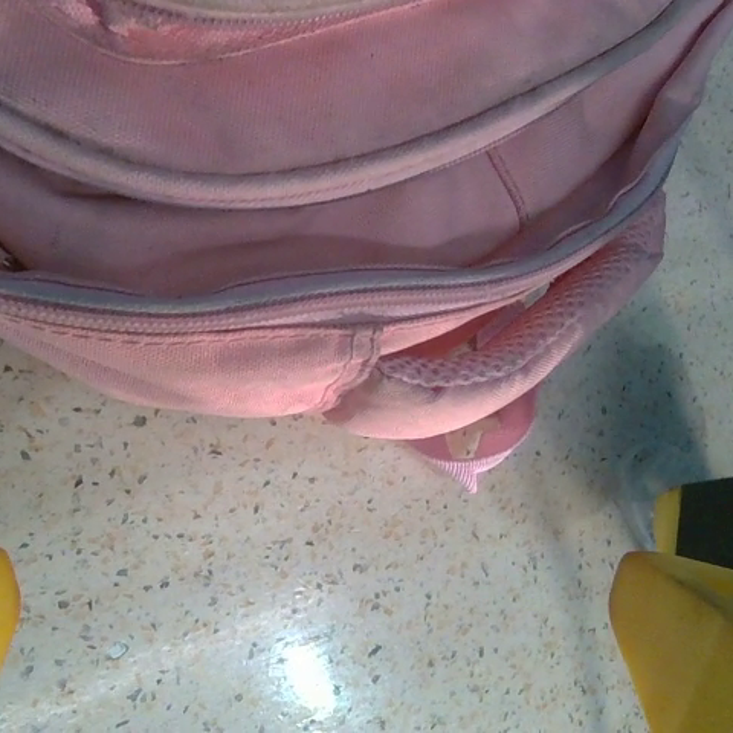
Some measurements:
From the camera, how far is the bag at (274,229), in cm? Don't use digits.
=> fourteen centimetres
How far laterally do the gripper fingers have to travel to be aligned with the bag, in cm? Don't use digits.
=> left by one centimetre
